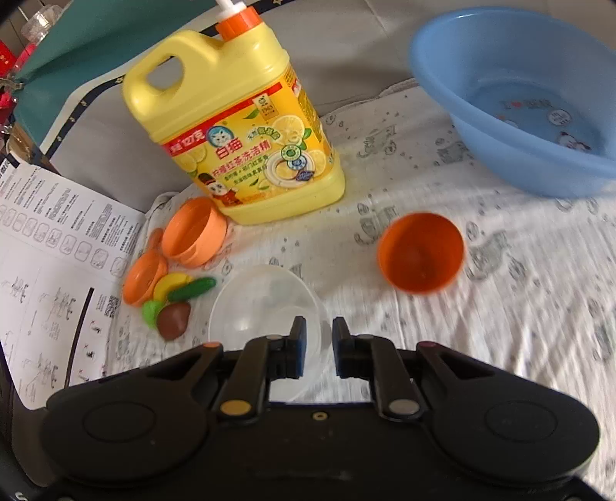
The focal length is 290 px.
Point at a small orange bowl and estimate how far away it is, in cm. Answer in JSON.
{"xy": [422, 246], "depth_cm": 22.0}
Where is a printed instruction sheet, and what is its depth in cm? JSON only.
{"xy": [88, 247], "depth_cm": 44.2}
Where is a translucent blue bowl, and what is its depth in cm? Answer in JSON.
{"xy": [524, 86], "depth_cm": 25.1}
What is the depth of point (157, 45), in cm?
29.6
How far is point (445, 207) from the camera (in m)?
0.24
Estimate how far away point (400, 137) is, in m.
0.30
